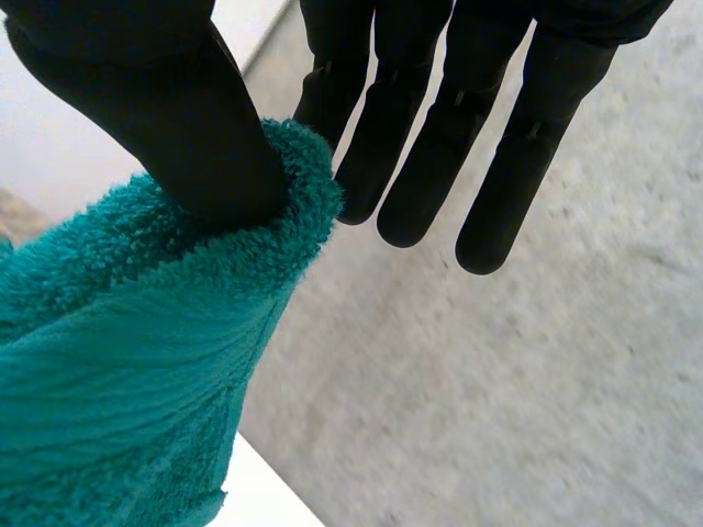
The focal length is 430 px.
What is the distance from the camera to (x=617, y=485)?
0.507 metres

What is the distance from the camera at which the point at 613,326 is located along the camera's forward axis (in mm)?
552

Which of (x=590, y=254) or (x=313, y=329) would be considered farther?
(x=313, y=329)

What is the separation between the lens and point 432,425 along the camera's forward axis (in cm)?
61.5

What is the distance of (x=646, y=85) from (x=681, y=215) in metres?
0.207

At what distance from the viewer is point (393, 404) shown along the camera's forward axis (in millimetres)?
646

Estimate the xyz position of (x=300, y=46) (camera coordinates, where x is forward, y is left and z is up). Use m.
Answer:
(0.955, 0.104, 0.473)

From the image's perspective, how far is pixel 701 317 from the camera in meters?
0.515

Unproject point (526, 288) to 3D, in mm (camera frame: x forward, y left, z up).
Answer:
(610, -253, -40)

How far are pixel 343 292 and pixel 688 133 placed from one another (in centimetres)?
54.1

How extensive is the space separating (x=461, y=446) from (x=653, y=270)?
34.0cm

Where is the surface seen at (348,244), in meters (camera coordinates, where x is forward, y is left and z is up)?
(0.755, -0.002, 0.027)

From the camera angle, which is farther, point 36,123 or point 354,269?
point 36,123

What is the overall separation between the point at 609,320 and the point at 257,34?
920 mm

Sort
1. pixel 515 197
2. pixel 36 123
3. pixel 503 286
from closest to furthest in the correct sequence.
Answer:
pixel 515 197, pixel 503 286, pixel 36 123

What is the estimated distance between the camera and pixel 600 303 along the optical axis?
56.6 centimetres

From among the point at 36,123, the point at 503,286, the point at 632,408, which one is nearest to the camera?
the point at 632,408

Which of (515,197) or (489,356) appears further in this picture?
(489,356)

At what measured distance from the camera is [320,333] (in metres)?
0.732

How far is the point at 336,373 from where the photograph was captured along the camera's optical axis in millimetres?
699

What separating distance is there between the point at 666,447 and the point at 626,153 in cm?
38.4

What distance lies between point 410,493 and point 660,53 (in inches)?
28.70

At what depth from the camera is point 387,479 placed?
0.621 m
